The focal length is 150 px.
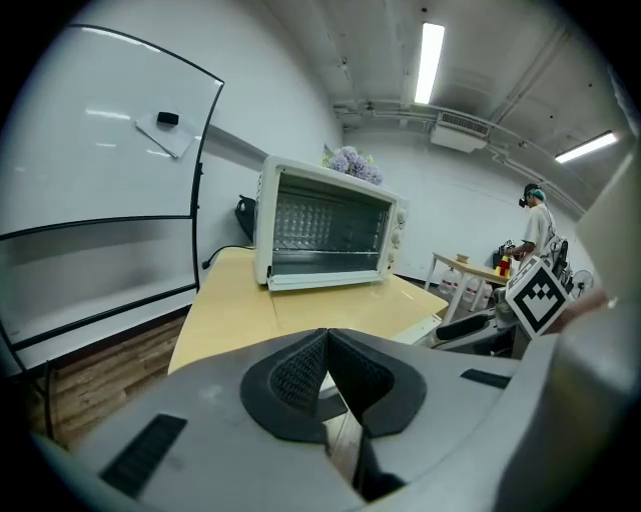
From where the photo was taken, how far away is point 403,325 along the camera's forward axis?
25.1 centimetres

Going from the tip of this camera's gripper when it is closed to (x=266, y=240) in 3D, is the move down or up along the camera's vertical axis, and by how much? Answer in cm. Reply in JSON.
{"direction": "up", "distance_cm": 8.2}

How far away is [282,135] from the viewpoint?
1336mm

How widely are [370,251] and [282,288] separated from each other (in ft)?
0.976

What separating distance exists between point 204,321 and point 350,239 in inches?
19.10

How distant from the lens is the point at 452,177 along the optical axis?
2.188 metres

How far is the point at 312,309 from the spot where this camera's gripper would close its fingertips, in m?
0.171

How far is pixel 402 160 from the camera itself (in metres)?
2.498

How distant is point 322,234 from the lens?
0.549 meters

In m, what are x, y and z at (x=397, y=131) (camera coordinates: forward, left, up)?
(2.388, -1.480, 2.517)

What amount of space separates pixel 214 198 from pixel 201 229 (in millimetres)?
274

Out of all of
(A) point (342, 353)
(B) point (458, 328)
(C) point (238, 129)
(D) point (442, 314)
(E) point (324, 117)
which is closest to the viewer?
(A) point (342, 353)

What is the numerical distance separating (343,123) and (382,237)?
3.374m

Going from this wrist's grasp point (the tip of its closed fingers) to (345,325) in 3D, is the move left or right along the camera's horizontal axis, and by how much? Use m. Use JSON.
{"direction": "right", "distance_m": 0.027}

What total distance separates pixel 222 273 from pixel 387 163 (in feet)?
10.871

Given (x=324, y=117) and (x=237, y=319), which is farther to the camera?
(x=324, y=117)

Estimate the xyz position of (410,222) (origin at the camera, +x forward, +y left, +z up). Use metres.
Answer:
(2.664, -1.658, 0.636)

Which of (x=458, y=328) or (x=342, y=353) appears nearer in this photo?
(x=342, y=353)

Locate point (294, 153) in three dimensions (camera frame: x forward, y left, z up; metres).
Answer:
(1.608, 0.347, 1.228)

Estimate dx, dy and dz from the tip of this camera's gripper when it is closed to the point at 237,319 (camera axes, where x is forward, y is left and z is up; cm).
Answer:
(9.6, 14.1, -4.6)

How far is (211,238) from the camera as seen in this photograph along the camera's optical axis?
1107 mm

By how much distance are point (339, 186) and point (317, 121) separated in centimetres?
236.6

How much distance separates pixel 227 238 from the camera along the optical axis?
1259mm

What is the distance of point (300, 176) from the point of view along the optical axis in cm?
27.2

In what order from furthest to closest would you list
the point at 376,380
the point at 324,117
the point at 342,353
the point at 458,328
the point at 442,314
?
the point at 324,117
the point at 442,314
the point at 458,328
the point at 342,353
the point at 376,380

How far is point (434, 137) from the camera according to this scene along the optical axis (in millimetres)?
1926

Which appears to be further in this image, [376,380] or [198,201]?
[198,201]
